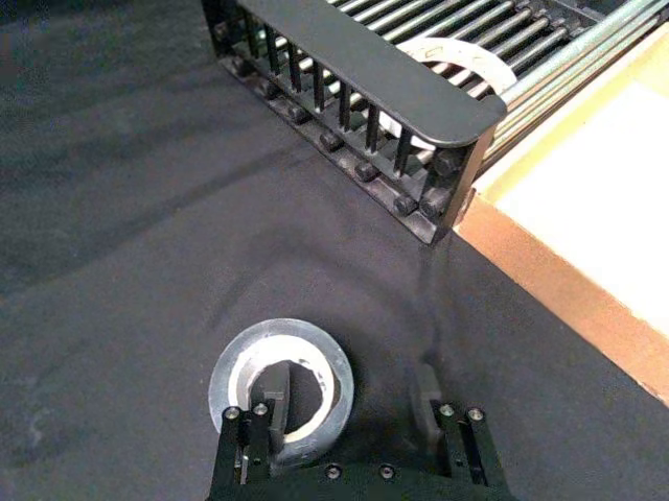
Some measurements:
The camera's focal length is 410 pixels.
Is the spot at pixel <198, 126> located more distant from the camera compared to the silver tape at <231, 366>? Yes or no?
yes
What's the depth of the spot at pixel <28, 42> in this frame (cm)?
31 centimetres
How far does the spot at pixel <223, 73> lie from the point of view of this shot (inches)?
12 inches
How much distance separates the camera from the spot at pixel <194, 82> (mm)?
288 millimetres
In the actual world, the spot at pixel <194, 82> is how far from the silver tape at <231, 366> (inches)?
8 inches
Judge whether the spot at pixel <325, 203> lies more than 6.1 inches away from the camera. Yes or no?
yes
